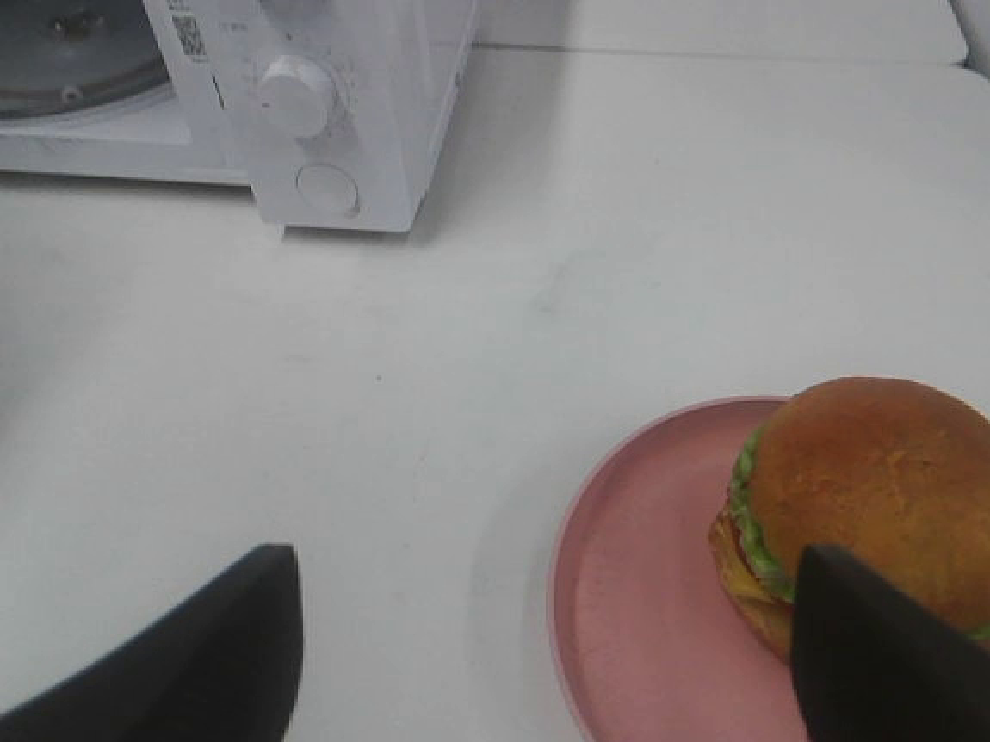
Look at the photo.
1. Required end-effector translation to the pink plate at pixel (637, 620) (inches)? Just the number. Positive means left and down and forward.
[-1.6, 6.1, 8.1]
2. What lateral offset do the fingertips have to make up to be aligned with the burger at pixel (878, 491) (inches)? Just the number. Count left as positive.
-4.4
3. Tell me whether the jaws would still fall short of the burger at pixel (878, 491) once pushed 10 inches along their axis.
No
